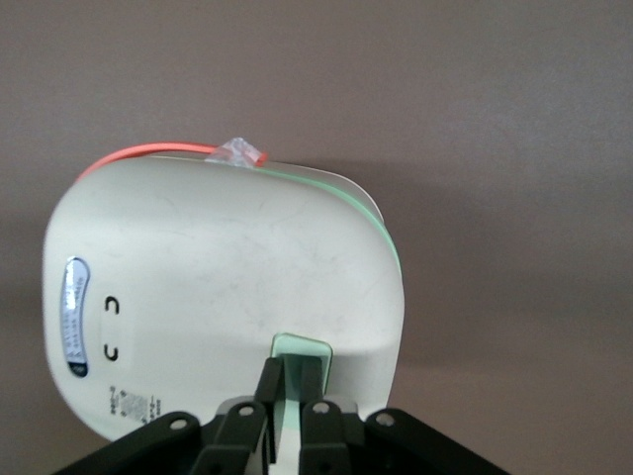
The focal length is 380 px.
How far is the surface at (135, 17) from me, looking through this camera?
32.9cm.

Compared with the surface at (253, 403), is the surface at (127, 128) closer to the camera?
No.

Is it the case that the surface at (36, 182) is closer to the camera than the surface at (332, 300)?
No.

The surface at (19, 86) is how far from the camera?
35.6cm.

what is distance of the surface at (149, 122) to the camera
34.8cm.

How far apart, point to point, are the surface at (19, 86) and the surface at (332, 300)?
39.4cm.

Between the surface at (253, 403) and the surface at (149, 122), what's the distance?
31.3cm.

